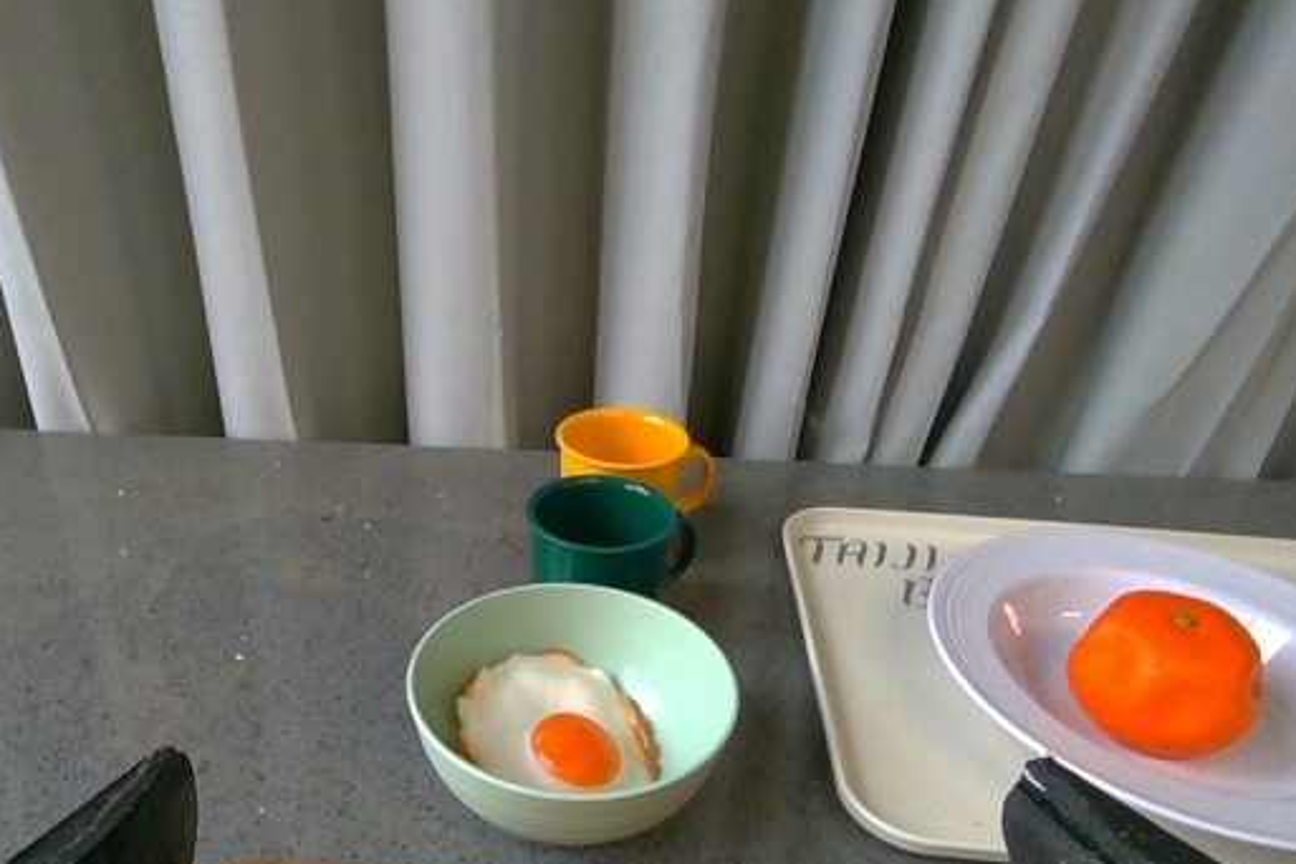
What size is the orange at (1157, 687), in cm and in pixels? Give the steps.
Real size ~ 6.9 cm
Edge pixels: (1112, 734), (1231, 614)
Size in the image = sqrt((1231 - 1112)**2 + (734 - 614)**2) = 169 px
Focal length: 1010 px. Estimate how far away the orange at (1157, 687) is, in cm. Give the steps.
Depth = focal length * real size / size in the image = 1010 * 6.9 / 169 = 41.2 cm
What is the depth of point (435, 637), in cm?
41.7
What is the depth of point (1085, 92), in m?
0.55
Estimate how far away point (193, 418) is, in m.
0.73
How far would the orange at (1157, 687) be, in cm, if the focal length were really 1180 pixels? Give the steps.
Depth = focal length * real size / size in the image = 1180 * 6.9 / 169 = 48.2 cm
